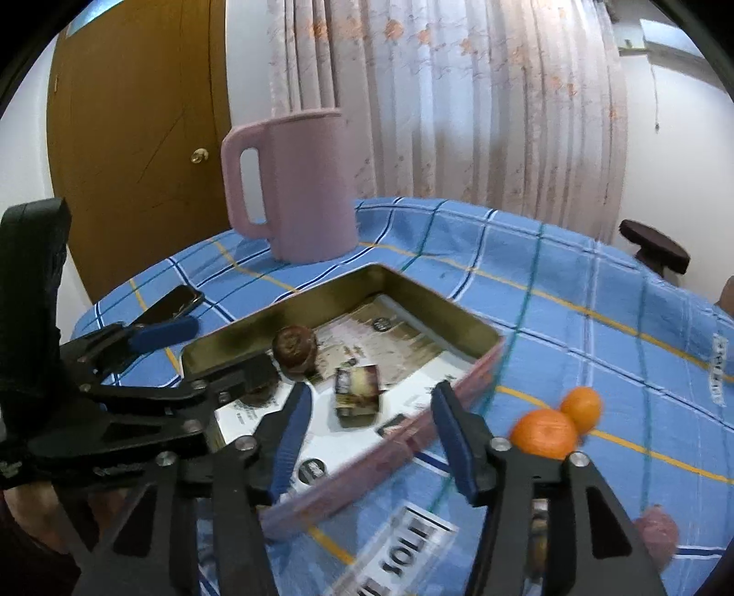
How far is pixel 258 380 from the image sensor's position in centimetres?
13.4

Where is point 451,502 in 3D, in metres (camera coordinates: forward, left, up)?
(0.130, -0.046, -0.107)

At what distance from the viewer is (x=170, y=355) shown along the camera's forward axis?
0.236 meters

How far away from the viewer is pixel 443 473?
0.147 m

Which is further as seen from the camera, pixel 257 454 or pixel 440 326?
pixel 440 326

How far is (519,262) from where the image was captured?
0.309 m

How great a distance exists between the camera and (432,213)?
0.383 m

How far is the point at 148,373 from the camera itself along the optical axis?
21.8 cm

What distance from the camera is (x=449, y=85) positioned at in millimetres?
819

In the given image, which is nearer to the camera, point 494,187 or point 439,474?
point 439,474

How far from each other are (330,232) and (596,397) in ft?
1.173

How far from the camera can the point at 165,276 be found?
1.132 feet

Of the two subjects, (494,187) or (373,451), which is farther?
(494,187)

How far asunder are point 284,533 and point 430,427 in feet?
0.332

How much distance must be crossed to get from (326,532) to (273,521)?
42mm

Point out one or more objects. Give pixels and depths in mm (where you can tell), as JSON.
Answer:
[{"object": "dark stool", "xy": [654, 245]}, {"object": "tall pink jug", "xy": [294, 184], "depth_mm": 325}, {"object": "metal tray", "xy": [464, 317], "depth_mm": 201}, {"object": "purple fruit", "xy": [656, 532]}]

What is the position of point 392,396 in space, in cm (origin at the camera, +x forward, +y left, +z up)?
(19.7, -1.6, -5.8)

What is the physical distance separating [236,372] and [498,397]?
0.176 m
